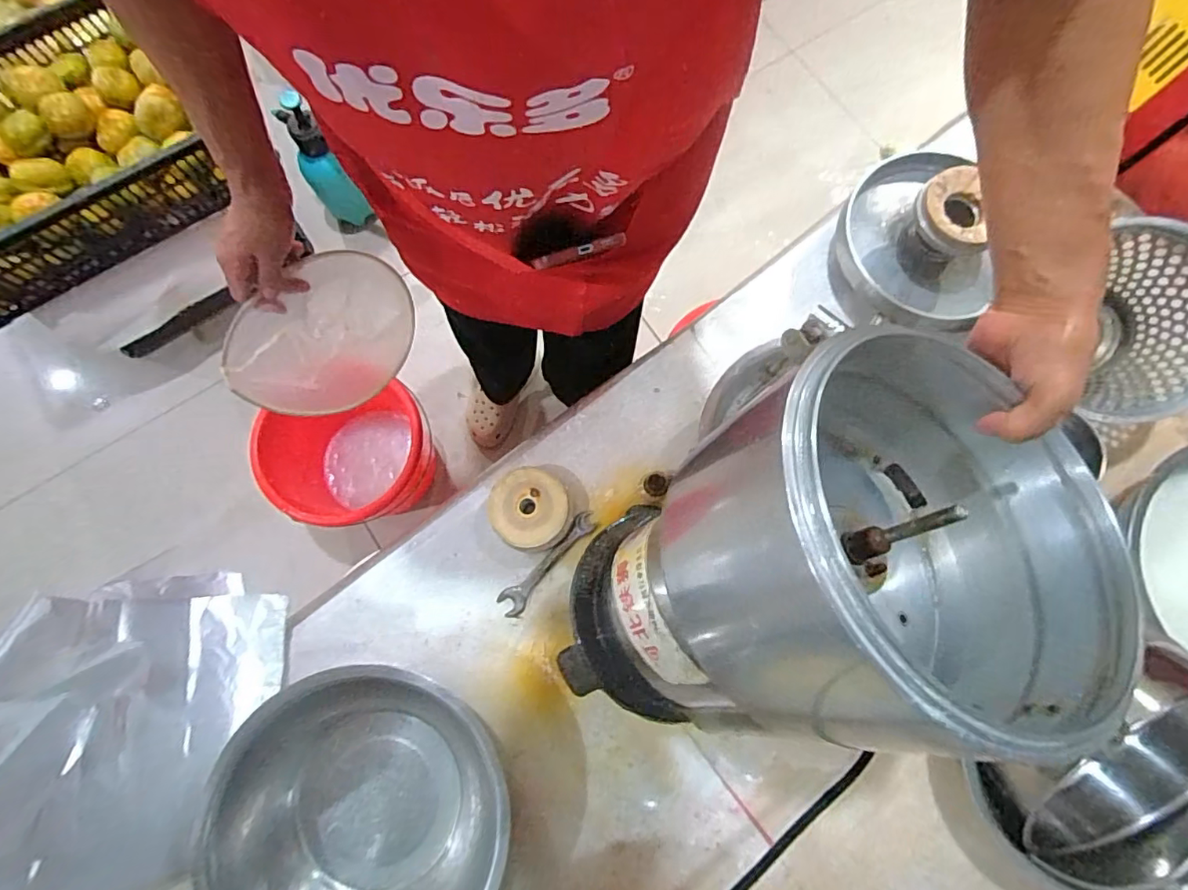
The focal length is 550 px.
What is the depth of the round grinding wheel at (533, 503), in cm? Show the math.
Edges: (486, 508), (571, 508)
Real size parallel to the image plane ~ 10.8 cm
Size in pixels = 571 - 486 = 85 px
Distance from the camera = focal length * real size / size in pixels = 550 * 10.8 / 85 = 69.9 cm
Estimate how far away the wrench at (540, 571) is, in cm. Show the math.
Edges: (595, 522), (505, 613)
Real size parallel to the image plane ~ 16.2 cm
Size in pixels = sqrt((595 - 505)**2 + (613 - 522)**2) = 128 px
Distance from the camera = focal length * real size / size in pixels = 550 * 16.2 / 128 = 69.6 cm
